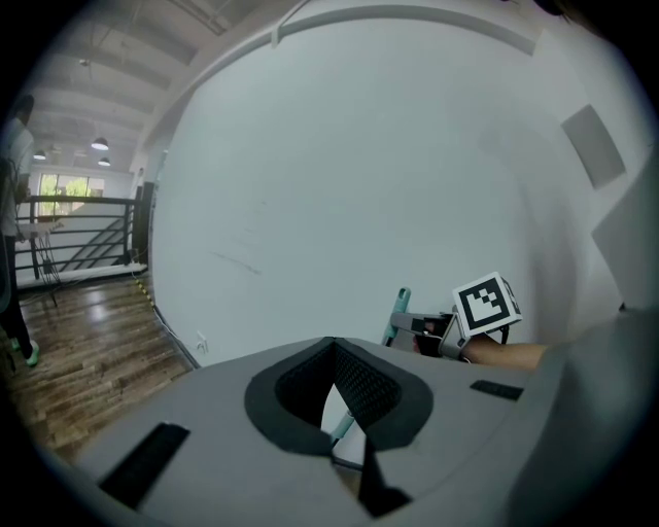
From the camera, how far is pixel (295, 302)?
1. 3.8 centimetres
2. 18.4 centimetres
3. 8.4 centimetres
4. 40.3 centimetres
4
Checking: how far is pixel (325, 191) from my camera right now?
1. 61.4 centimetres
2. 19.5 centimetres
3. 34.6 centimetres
3
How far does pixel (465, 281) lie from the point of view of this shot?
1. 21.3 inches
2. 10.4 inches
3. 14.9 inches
2
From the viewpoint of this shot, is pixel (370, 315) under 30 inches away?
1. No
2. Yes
2
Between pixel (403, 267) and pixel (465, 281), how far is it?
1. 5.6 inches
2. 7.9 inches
1
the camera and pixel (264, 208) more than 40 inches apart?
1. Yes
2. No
2
